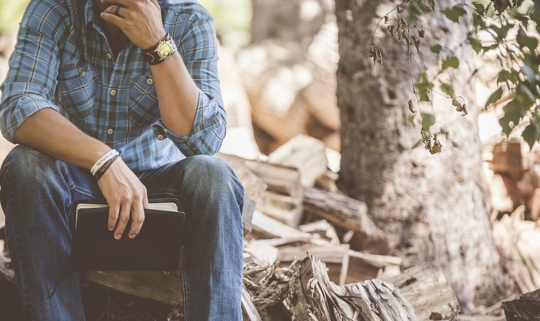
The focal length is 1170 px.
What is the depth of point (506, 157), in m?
4.579
